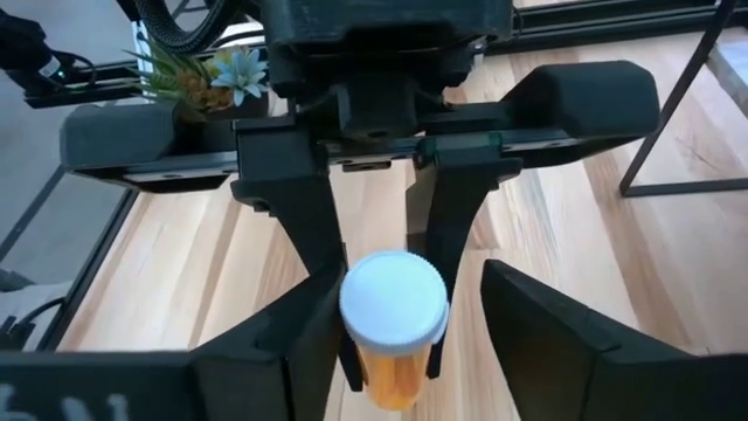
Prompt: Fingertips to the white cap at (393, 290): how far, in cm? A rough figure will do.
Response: 2 cm

